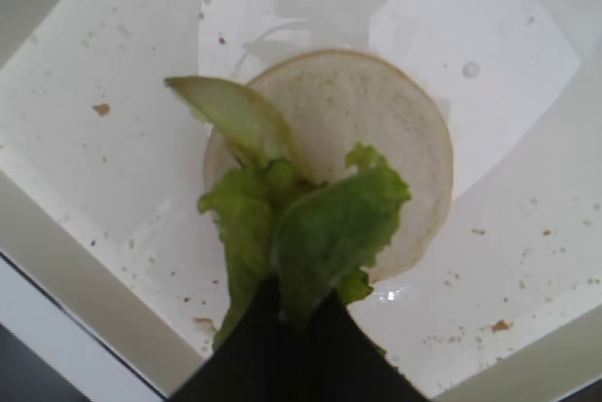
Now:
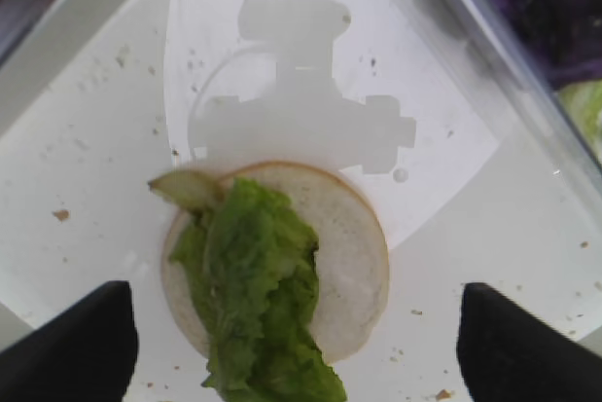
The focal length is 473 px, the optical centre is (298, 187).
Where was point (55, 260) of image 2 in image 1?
[96, 160]
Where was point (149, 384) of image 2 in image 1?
[185, 299]
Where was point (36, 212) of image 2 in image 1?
[76, 106]
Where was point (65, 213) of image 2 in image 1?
[106, 107]
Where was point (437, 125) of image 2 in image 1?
[517, 9]
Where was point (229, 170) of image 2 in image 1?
[280, 62]
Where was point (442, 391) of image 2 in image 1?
[500, 322]
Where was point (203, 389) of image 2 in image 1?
hidden
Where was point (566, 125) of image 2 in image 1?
out of view
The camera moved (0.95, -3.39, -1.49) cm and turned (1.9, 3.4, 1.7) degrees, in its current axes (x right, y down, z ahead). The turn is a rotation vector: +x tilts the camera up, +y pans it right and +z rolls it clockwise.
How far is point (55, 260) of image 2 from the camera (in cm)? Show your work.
In image 1: (96, 160)
Lens distortion: small
Without the rotation = (96, 160) rotated by (-1.9, -3.4, -1.7) degrees = (62, 182)
Parallax in y = 182 - 260 = -78 px
Pixels from centre = 182 - 187 = -5 px
Depth = (focal length * move down - pixels from centre * move ahead) / parallax = (473 * (-3.39) - (-5) * (-1.49)) / (-78) = (-1603.47 - 7.45) / (-78) = -1610.92 / (-78) = 20.7 cm
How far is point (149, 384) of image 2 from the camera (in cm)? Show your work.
In image 1: (185, 299)
Lens distortion: small
Without the rotation = (185, 299) rotated by (-1.9, -3.4, -1.7) degrees = (157, 321)
Parallax in y = 321 - 384 = -63 px
Pixels from centre = 321 - 187 = 134 px
Depth = (focal length * move down - pixels from centre * move ahead) / parallax = (473 * (-3.39) - 134 * (-1.49)) / (-63) = (-1603.47 - (-199.66)) / (-63) = -1403.81 / (-63) = 22.3 cm
